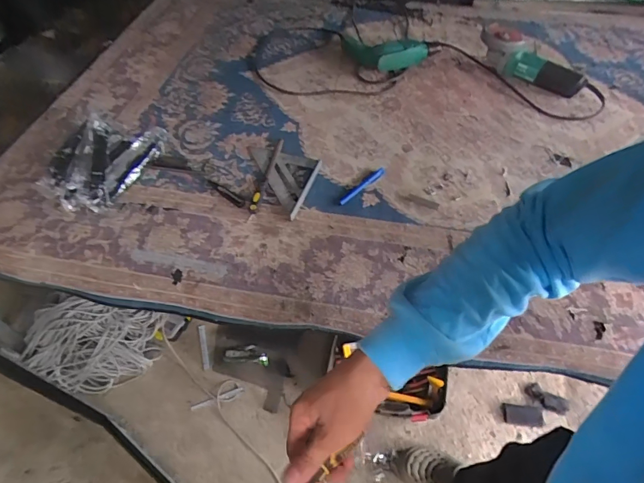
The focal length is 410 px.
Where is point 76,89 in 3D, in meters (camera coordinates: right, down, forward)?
(-0.670, -0.414, 1.100)

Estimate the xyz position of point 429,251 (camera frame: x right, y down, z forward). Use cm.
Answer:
(20.1, 1.9, 76.6)

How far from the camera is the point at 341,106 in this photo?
1.050 meters

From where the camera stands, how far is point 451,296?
0.403m

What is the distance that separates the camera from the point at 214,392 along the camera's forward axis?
135.5cm

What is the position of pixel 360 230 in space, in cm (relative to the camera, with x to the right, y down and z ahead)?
(7.4, -2.1, 79.5)

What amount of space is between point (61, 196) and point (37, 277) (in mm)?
167

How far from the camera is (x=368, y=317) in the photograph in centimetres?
68.5

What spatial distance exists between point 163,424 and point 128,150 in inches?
34.09

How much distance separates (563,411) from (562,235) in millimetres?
1252

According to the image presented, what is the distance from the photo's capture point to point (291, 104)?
1.074 meters

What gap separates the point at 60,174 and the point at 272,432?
3.091 ft

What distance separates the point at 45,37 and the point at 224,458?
1463 mm

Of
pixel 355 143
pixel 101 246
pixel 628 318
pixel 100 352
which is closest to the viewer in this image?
pixel 628 318

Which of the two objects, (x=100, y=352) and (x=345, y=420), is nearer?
(x=345, y=420)

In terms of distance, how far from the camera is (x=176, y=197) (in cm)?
86.0

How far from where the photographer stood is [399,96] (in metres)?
1.092

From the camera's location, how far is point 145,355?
1428 mm

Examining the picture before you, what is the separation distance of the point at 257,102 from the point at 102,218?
0.490 meters

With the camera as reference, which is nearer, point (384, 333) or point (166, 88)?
point (384, 333)

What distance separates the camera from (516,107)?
3.456 ft

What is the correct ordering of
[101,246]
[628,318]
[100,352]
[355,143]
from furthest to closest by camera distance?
[100,352] > [355,143] > [101,246] > [628,318]

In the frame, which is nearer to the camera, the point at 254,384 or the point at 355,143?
the point at 355,143
